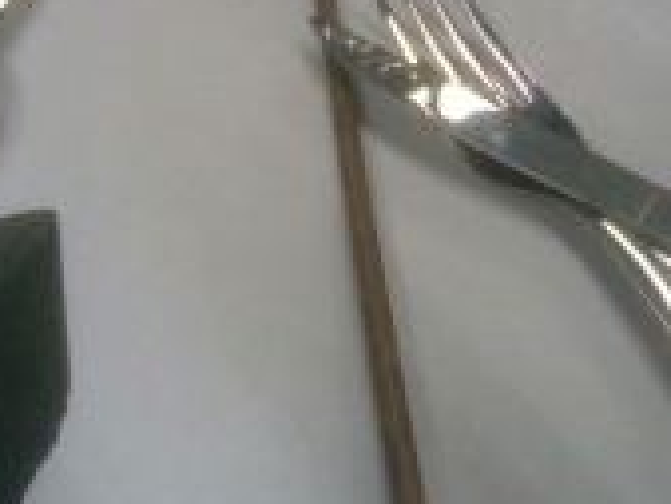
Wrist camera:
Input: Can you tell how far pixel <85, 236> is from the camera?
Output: 189 millimeters.
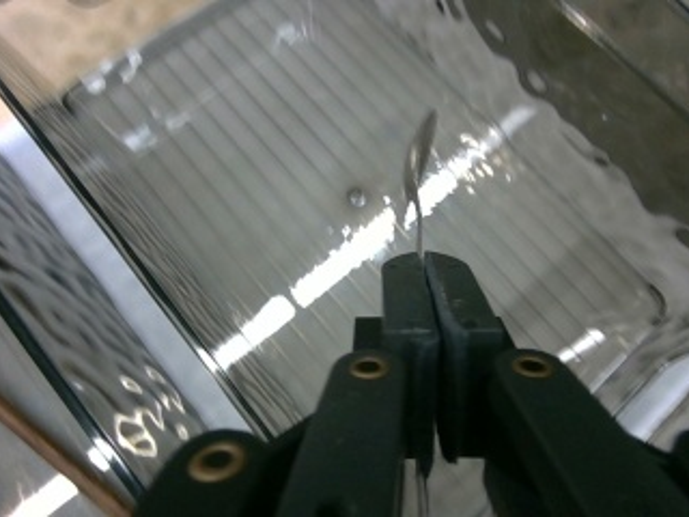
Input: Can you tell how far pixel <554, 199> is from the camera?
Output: 207 millimeters.
